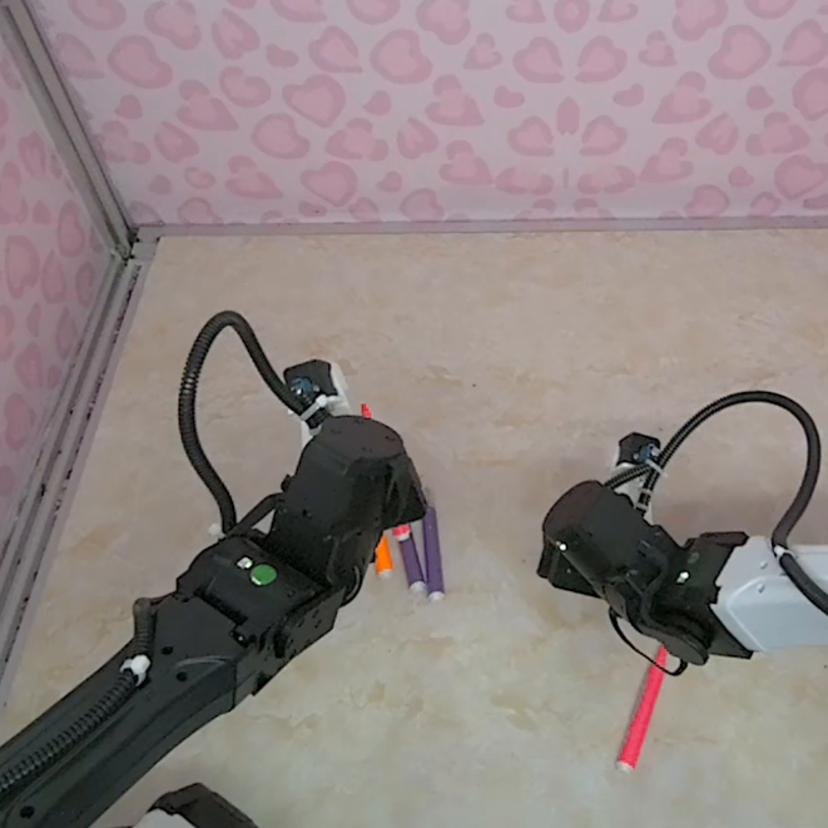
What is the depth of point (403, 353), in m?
1.11
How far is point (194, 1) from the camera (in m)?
1.02
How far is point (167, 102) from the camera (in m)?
1.12
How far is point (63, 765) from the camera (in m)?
0.46
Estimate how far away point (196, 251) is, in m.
1.22
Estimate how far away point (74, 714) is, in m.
0.48
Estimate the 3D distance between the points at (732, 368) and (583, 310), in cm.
19.2
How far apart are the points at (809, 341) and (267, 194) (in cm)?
71.2
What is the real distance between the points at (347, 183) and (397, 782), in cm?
70.8
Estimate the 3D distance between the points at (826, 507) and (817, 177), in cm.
45.5
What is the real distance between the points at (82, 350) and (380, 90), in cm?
49.4
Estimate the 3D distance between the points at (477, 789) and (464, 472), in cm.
30.7
